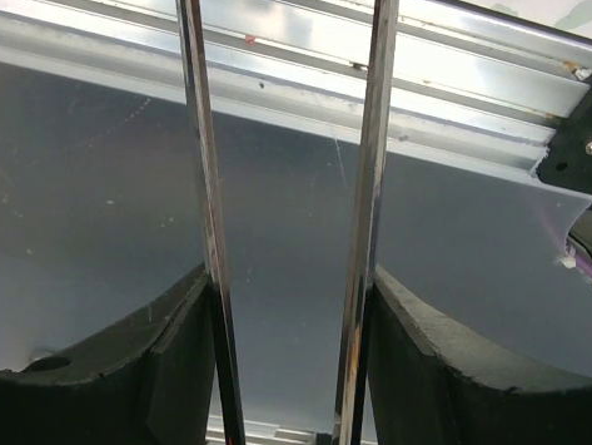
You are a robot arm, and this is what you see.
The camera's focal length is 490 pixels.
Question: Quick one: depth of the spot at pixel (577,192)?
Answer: 304 mm

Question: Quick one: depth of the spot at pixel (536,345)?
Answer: 428 mm

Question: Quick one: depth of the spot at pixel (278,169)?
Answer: 304 mm

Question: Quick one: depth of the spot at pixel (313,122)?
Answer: 279 mm

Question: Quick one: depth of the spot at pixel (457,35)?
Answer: 242 mm

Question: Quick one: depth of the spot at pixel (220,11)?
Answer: 237 mm

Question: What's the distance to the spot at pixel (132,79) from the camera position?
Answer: 263 mm

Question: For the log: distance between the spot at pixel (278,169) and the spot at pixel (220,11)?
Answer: 100 mm

